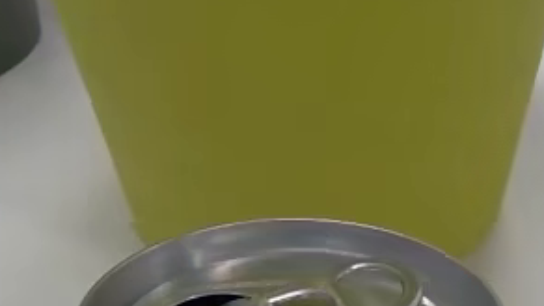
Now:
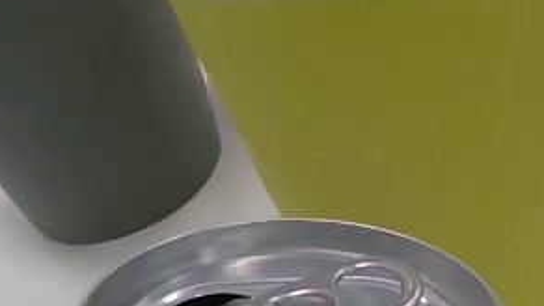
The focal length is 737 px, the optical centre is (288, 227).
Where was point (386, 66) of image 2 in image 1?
out of view
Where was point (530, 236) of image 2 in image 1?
[384, 15]
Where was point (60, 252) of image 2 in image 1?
out of view
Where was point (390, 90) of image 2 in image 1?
out of view
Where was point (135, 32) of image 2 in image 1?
out of view
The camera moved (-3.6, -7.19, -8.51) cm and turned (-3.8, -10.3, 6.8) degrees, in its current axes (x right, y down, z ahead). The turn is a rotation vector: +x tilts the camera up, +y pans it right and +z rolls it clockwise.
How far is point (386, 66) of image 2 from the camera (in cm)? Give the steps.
Same point in image 1: out of view, so can't triangulate
Depth by eye ≈ 20.1 cm
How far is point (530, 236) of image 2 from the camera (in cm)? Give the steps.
Same point in image 1: (384, 15)
Lens distortion: small
With the camera's turn undone = (384, 15) rotated by (3.8, 10.3, -6.8) degrees = (496, -67)
Parallax in y = -67 - 236 = -303 px
Pixels from centre = -67 - 227 = -294 px
Depth = (focal length × move down - pixels from centre × move ahead) / parallax = (737 × (-7.19) - (-294) × (-8.51)) / (-303) = (-5299.03 - 2501.94) / (-303) = -7800.97 / (-303) = 25.7 cm
